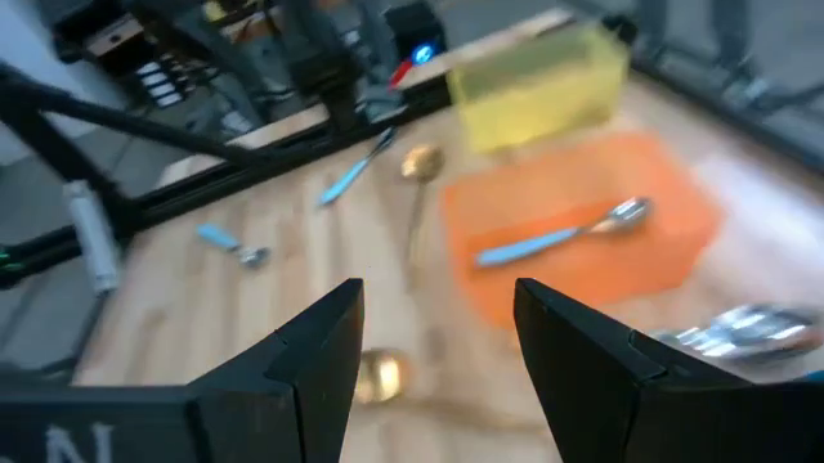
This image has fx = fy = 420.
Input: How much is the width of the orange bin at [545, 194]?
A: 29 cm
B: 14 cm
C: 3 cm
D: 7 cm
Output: B
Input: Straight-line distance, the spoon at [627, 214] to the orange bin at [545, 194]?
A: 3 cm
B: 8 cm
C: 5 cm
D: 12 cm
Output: B
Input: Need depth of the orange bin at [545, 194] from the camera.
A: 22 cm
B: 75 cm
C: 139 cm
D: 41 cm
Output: D
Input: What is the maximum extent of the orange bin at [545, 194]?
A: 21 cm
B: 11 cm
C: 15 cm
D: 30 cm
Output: A
